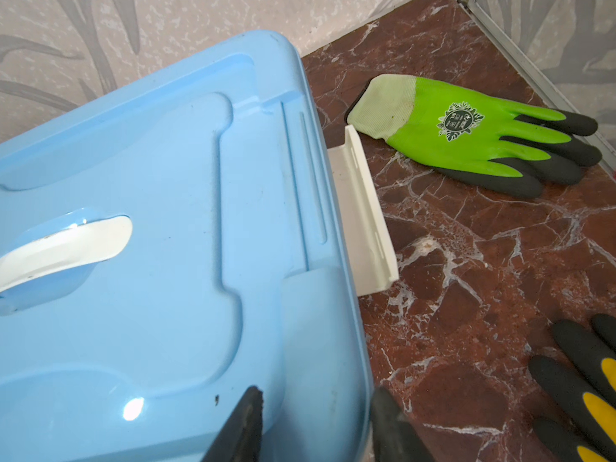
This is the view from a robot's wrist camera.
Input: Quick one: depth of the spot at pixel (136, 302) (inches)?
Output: 5.4 inches
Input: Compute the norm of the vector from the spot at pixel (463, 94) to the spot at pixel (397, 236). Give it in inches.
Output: 6.6 inches
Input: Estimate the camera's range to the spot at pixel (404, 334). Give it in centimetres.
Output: 26.6 centimetres
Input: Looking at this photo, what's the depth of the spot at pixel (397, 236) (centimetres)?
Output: 30.0 centimetres
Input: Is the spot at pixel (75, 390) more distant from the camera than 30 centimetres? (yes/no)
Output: no
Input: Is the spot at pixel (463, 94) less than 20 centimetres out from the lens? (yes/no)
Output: no
